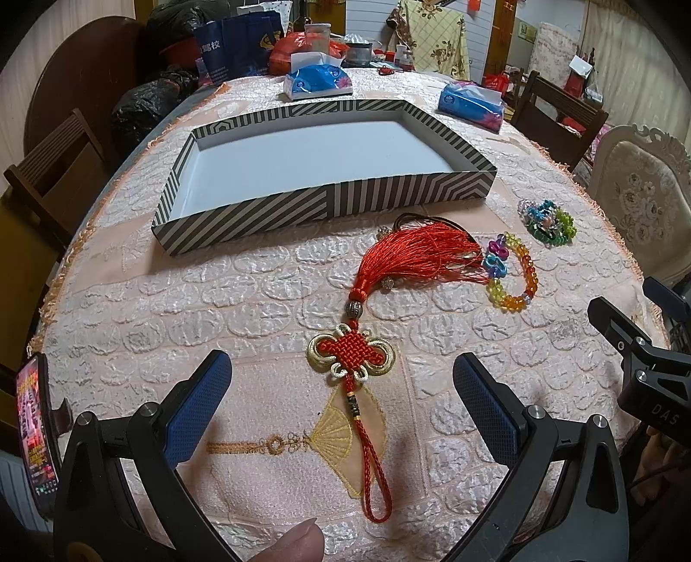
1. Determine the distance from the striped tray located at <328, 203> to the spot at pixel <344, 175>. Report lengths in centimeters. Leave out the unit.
7.5
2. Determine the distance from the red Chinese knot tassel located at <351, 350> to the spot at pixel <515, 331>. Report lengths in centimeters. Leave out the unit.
12.3
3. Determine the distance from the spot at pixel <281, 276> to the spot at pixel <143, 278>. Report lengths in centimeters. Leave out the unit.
13.1
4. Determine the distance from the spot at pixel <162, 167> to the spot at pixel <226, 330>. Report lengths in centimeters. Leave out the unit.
30.6
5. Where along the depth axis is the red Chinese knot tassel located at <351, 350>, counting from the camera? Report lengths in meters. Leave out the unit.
0.155
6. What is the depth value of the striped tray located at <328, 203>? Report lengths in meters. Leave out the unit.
0.208
